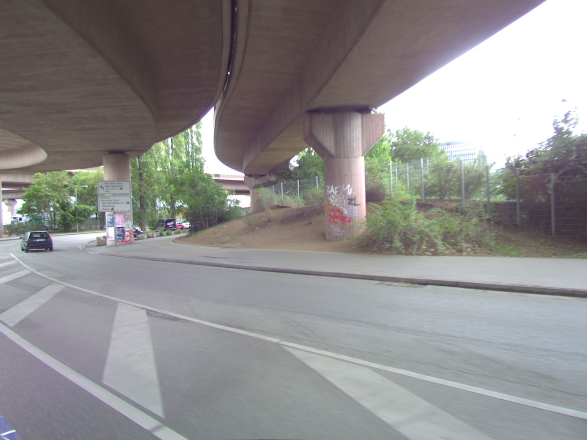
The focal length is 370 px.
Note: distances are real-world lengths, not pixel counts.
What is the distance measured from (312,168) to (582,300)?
38.8m

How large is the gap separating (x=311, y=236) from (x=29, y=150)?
110ft

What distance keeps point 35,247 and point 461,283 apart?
81.9 ft

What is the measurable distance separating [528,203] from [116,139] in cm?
2263

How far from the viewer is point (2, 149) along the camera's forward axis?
125 ft

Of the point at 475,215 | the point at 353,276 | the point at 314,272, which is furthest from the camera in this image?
the point at 475,215

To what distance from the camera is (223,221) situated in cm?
3413

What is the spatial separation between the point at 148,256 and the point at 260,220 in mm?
10824

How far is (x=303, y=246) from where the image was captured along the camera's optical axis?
685 inches

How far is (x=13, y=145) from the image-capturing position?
35902 mm

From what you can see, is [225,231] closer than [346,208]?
No

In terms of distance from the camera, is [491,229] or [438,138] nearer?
[491,229]

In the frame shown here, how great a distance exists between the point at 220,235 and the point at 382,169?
38.0 ft

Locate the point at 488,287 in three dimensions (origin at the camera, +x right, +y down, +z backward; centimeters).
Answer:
(409, 138, -803)

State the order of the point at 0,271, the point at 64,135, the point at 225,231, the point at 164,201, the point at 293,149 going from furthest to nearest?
the point at 164,201 > the point at 293,149 > the point at 225,231 > the point at 64,135 > the point at 0,271

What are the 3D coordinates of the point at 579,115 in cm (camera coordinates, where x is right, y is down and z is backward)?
(904, -322, -1227)

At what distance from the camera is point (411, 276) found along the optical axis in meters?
9.03

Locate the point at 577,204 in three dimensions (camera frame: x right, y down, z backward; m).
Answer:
(9.40, -0.50, -12.84)

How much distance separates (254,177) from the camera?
59713 millimetres

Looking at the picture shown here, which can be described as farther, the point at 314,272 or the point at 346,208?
the point at 346,208

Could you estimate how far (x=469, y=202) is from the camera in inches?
633

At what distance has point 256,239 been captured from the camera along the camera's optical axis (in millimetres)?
20937

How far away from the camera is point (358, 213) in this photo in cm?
1761
